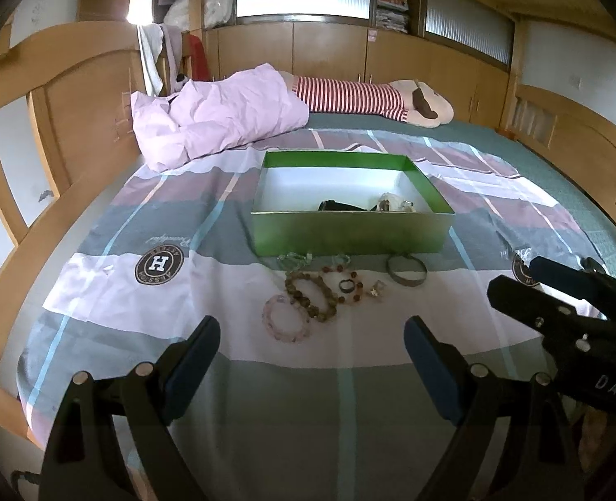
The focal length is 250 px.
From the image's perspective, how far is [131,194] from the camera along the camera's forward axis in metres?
0.47

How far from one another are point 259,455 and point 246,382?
73 millimetres

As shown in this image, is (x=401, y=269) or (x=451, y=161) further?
(x=451, y=161)

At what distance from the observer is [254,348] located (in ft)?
0.78

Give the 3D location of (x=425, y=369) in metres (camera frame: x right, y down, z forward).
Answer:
(0.046, 0.047, 0.085)

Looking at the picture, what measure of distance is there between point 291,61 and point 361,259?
1.19 m

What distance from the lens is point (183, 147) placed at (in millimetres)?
529

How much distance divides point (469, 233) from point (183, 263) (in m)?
0.47

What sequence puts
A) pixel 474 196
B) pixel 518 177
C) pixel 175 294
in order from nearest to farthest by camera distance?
pixel 175 294 < pixel 474 196 < pixel 518 177

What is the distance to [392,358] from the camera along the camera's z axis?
0.23 metres

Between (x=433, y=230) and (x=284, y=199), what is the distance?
10.06 inches

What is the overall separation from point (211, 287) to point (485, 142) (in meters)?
1.27

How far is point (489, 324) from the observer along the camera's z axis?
251 mm

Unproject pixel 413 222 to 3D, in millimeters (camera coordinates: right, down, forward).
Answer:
(136, -36, 308)

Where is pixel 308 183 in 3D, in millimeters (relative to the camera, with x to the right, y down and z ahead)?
(1, -128, 476)

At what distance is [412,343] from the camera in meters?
0.10

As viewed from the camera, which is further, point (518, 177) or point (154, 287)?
point (518, 177)

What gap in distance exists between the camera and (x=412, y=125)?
0.93 metres

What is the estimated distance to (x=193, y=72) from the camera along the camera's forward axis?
2.840 feet

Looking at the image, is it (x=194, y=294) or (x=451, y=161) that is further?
(x=451, y=161)

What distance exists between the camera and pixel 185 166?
0.56 m

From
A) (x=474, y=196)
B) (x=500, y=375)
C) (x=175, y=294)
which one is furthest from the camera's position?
(x=474, y=196)

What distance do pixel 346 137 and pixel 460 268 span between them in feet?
1.83
